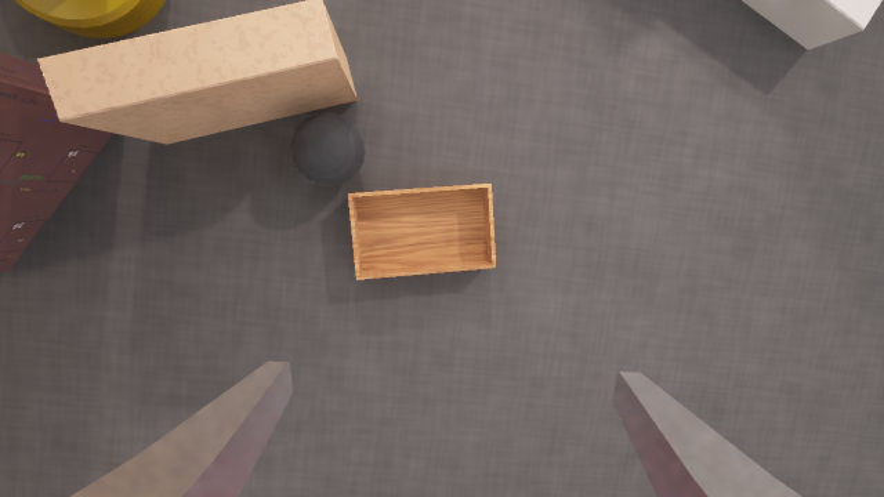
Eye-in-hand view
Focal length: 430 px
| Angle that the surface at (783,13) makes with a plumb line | 0° |
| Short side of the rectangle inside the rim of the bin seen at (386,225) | 1.9 inches |
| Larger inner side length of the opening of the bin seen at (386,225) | 3.3 inches |
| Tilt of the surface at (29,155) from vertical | 0° |
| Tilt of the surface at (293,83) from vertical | 0° |
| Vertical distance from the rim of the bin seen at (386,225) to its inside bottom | 0.7 inches |
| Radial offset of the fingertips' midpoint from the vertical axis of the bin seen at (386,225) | 0.7 inches |
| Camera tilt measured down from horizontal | 81° |
